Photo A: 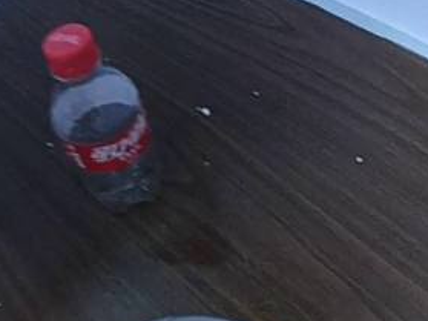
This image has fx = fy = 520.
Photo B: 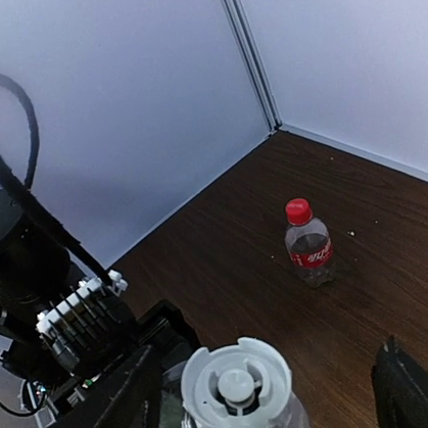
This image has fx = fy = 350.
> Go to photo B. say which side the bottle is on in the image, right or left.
right
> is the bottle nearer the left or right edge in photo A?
left
